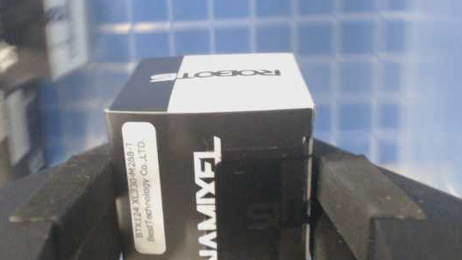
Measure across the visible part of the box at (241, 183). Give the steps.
Actual size: about 4.4 cm
Opposite edges: (118, 183), (309, 183)
Size in pixels = 309 - 118 = 191 px
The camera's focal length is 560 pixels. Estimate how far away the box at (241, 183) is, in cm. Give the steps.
Distance from the camera = focal length * actual size / size in pixels = 560 * 4.4 / 191 = 12.9 cm
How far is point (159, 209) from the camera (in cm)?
13.2
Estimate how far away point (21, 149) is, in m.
0.304
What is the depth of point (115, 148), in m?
0.128
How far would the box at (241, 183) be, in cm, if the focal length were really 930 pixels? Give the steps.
Distance from the camera = focal length * actual size / size in pixels = 930 * 4.4 / 191 = 21.4 cm
